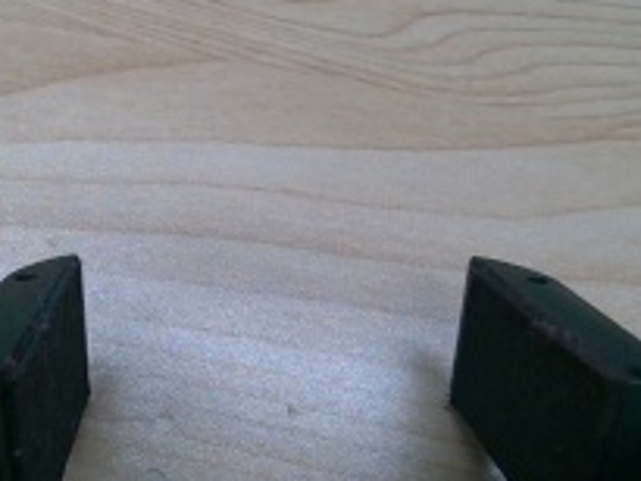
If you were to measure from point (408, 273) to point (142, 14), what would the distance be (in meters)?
0.082

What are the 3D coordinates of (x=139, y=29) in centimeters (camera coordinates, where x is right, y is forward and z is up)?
(-3.9, 14.6, 4.6)

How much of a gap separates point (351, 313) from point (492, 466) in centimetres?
3.2

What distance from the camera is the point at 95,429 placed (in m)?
0.098

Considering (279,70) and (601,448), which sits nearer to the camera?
(601,448)

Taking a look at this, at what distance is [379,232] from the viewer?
0.124 metres

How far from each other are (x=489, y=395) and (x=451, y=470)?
2.1 cm

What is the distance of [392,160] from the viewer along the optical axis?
0.134m

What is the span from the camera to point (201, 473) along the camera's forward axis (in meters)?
0.097

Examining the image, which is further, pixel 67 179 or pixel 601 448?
pixel 67 179

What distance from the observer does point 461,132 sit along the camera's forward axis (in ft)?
0.459

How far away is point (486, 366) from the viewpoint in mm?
89

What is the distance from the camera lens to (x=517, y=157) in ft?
0.453

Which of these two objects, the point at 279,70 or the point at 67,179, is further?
the point at 279,70

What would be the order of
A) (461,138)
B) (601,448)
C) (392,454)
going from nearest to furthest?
(601,448), (392,454), (461,138)

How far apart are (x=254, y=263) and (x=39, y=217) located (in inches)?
1.56

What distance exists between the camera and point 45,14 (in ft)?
0.475

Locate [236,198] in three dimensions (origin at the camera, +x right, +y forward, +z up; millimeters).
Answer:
(-16, 124, 8)

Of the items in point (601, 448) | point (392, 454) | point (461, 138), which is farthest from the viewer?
point (461, 138)

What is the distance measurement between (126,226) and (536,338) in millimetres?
71

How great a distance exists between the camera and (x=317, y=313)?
11.4cm

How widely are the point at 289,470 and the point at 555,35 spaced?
0.368 ft

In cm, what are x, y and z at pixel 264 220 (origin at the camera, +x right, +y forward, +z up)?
(-1.0, 12.2, 0.4)
